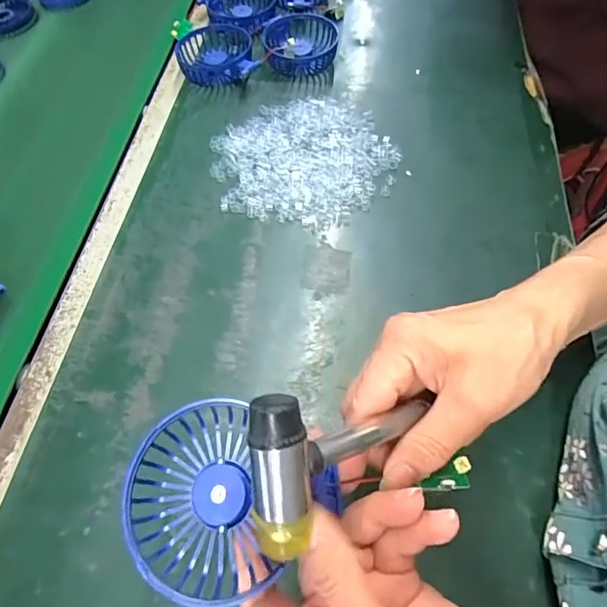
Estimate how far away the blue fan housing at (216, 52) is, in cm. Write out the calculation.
Edges: (175, 54), (252, 54)
Physical size: about 9.2 cm
Apparent size = 252 - 175 = 77 px
Focal length: about 460 px
Depth = focal length * physical size / apparent size = 460 * 9.2 / 77 = 55.0 cm
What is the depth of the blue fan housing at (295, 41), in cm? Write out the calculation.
Edges: (262, 43), (338, 43)
Physical size: about 9.1 cm
Apparent size = 338 - 262 = 76 px
Depth = focal length * physical size / apparent size = 460 * 9.1 / 76 = 55.1 cm
